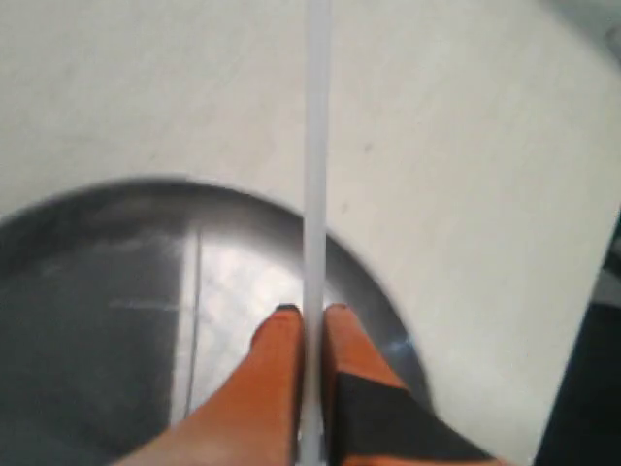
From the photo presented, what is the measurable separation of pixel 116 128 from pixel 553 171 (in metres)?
0.256

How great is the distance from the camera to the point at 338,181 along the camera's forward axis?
0.261 m

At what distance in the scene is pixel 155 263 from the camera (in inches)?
8.92

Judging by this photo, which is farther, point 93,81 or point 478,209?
point 478,209

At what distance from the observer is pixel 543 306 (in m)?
0.275

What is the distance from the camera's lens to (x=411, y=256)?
0.857 feet

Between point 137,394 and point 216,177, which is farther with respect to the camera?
point 216,177

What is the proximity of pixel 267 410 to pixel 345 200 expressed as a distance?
0.193 m

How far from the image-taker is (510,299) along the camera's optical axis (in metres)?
0.270

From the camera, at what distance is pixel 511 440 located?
249mm

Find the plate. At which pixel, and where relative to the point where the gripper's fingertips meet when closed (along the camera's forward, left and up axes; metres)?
(98, 272), offset (0.100, 0.098, 0.004)

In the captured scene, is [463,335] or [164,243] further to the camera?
[463,335]

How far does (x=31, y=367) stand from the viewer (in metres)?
0.203

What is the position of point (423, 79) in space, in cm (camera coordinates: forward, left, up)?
(29.2, -6.9, 8.0)

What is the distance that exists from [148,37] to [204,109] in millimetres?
47

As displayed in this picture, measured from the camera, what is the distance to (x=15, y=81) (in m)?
0.229

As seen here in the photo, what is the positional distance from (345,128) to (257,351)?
195mm

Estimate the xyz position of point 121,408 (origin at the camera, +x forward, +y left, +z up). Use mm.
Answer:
(207, 80, -84)

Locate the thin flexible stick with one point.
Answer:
(315, 146)
